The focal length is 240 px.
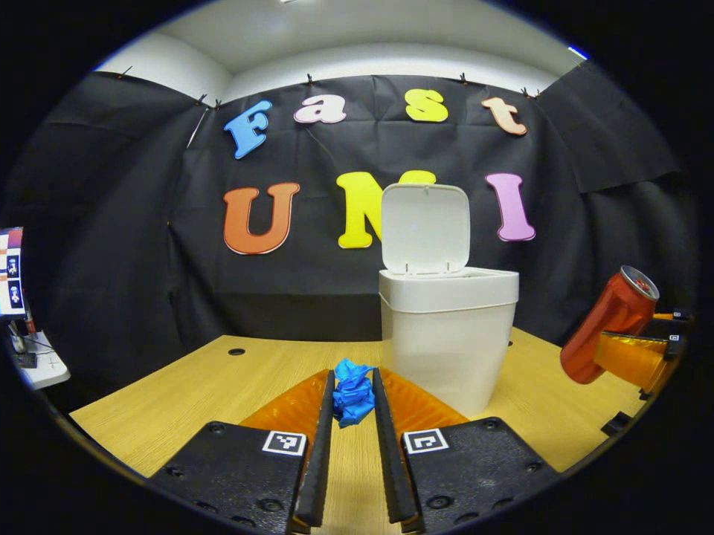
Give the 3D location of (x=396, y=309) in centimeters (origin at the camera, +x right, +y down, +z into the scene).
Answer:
(4.6, 5.6, 27.3)

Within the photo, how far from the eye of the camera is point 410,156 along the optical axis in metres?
0.753

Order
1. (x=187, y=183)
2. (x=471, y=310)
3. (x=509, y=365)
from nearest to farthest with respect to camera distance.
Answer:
1. (x=471, y=310)
2. (x=509, y=365)
3. (x=187, y=183)

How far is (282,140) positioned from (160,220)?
56.7cm

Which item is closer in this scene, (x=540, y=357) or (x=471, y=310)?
(x=471, y=310)

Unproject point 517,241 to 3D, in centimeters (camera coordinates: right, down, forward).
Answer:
(58.7, -11.2, 72.6)

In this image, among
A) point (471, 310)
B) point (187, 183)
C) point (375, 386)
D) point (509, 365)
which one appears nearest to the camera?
point (375, 386)

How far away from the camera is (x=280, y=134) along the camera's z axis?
0.747m

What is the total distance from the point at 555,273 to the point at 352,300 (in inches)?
30.14

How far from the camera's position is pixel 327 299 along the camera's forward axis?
0.738m

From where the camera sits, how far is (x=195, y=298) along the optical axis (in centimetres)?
72.4

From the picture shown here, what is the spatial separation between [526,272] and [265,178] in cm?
103.0

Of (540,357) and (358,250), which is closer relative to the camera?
(540,357)

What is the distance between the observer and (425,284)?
256mm

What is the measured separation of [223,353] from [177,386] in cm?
21.6

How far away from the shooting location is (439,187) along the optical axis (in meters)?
0.419

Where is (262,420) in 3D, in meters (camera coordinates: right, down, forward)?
(-0.042, 0.077, 0.079)

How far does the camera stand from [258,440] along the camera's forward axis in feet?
0.189

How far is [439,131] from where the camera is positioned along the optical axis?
0.754 metres

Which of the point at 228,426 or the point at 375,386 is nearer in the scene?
the point at 228,426

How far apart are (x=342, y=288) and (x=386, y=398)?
0.639m

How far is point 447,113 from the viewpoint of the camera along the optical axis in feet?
2.446

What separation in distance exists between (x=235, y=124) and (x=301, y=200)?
0.554 metres
